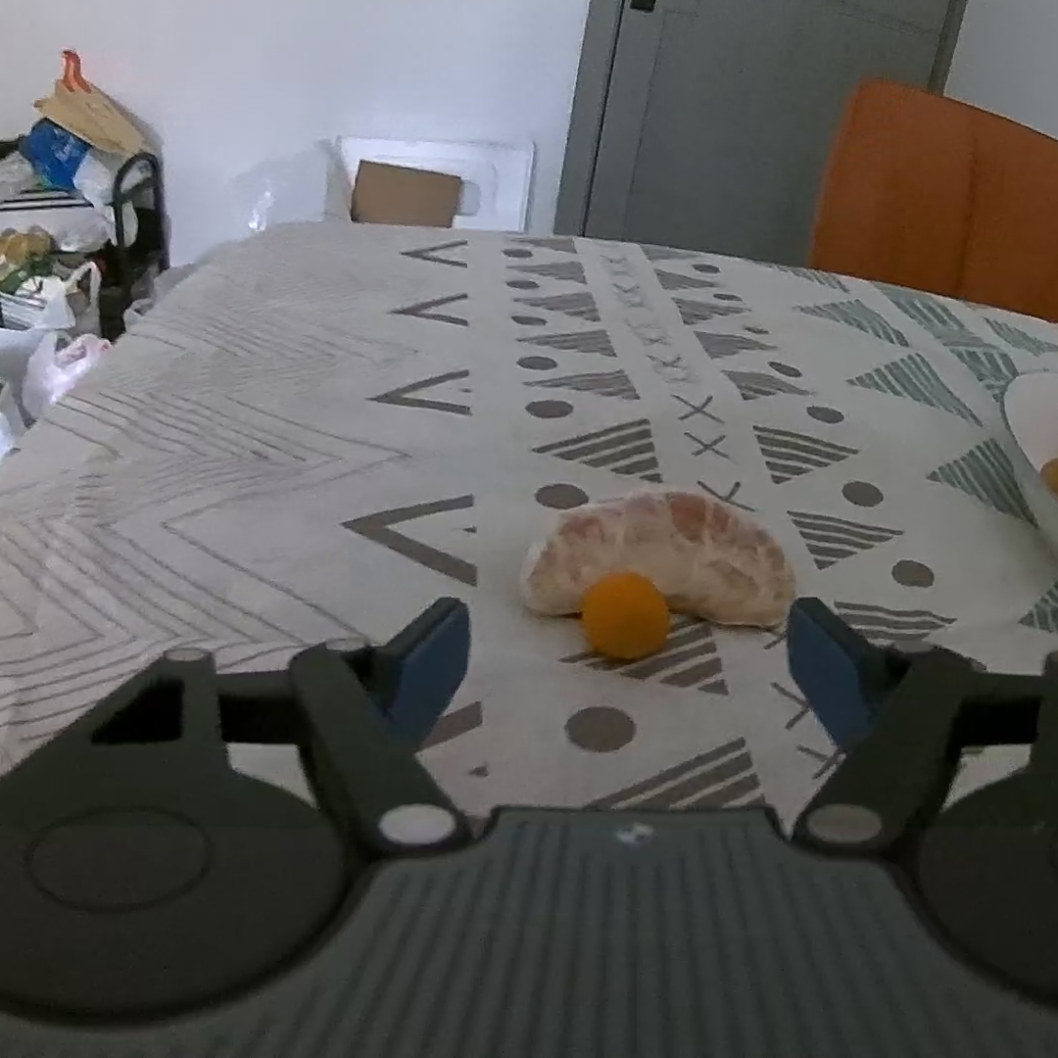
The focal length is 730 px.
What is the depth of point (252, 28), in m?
1.296
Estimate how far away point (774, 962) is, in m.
0.043
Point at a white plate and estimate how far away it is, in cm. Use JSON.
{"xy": [1044, 406], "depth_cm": 33.7}
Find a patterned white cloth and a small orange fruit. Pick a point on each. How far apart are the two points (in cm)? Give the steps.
Patterned white cloth: at (348, 427), depth: about 26.9 cm
Small orange fruit: at (626, 622), depth: about 19.9 cm
Offset across the image: about 12.3 cm
Depth offset = 26.9 - 19.9 = 7.0 cm
Distance = sqrt(offset across the image^2 + depth offset^2) = sqrt(12.3^2 + 7.0^2) = 14.2 cm
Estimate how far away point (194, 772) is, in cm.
5.9
